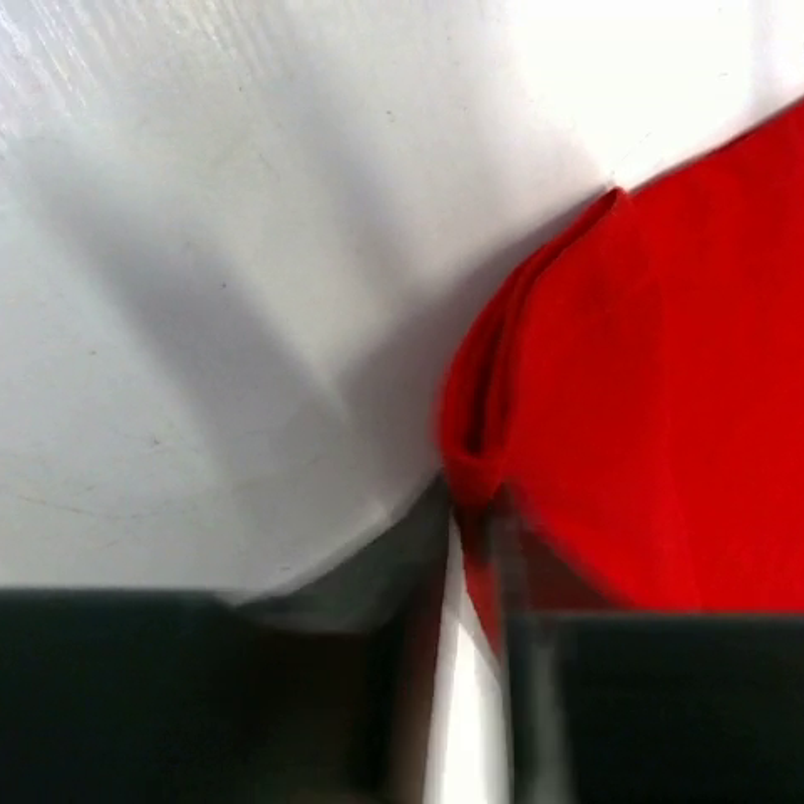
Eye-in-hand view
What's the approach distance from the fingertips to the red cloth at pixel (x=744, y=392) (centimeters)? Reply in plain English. Something like 7.5cm.
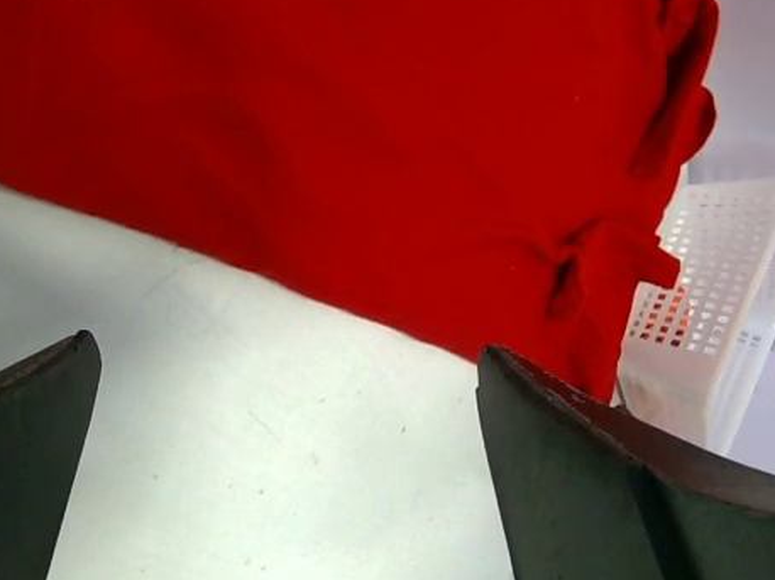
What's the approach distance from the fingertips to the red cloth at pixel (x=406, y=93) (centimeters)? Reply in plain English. Something like 16.0cm.
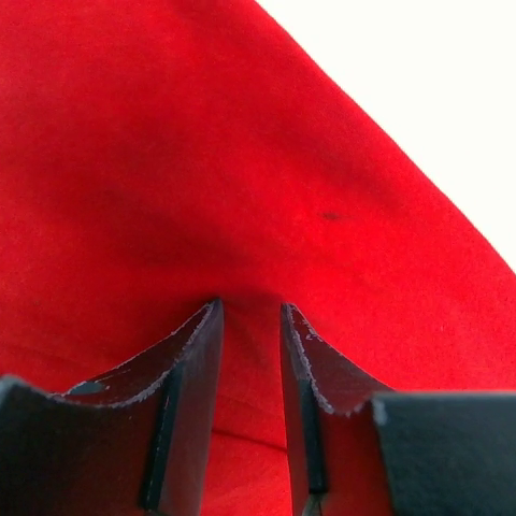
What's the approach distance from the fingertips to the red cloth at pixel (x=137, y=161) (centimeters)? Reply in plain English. Something like 3.0cm.
